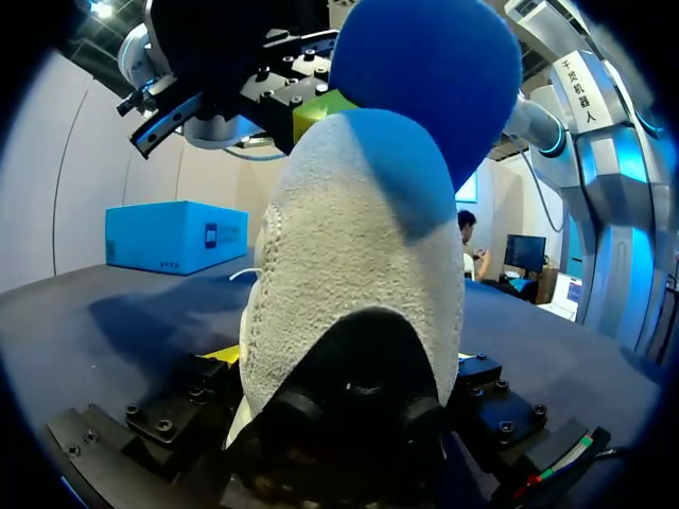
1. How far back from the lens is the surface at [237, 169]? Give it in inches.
about 96.8 inches
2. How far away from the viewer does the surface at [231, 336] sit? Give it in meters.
about 0.175 meters
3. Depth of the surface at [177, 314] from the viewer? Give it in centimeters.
about 19.4 centimeters
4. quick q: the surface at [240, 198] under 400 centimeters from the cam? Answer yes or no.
yes
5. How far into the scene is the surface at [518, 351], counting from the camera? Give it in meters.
about 0.151 meters
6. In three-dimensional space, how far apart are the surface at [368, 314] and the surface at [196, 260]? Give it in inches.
about 17.4 inches
